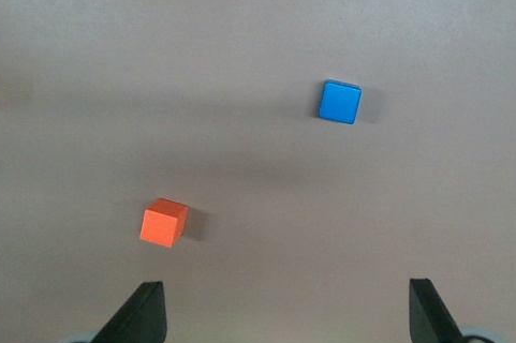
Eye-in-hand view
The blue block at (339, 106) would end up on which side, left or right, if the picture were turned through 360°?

right

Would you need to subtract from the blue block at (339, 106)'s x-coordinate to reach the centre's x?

yes

